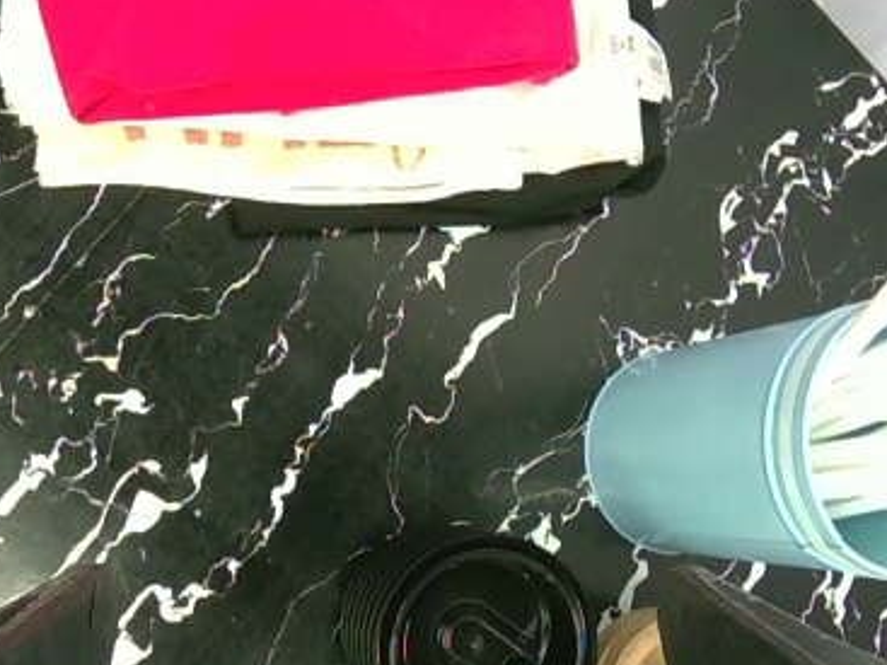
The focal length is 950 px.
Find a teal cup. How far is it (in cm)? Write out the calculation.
Position in the image: (702, 429)
Edges: (758, 330), (815, 567)
Apparent span = √((815 − 758)² + (567 − 330)²) = 244 px
Physical span ≈ 9.9 cm
Distance from the camera = focal length × physical span ÷ apparent span = 950 × 9.9 ÷ 244 = 38.5 cm
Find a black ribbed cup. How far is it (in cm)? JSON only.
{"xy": [465, 625], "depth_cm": 38.0}
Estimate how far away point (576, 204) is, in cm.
46.2
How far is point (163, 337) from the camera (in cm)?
41.8
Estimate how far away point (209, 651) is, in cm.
42.1
